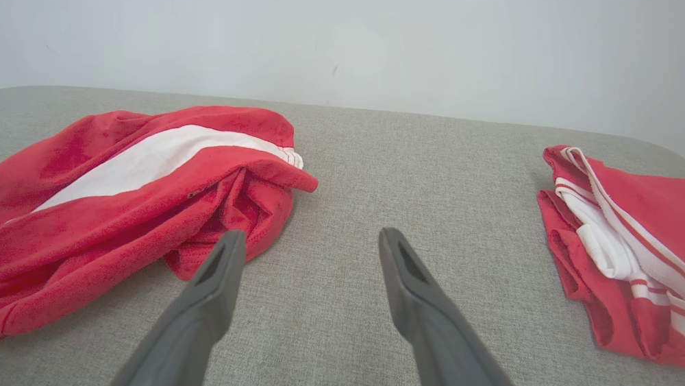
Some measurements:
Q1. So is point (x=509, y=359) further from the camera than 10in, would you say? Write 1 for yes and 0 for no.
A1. 0

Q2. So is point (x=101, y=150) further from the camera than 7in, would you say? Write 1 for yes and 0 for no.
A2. 1

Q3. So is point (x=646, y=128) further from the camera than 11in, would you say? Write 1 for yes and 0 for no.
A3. 1

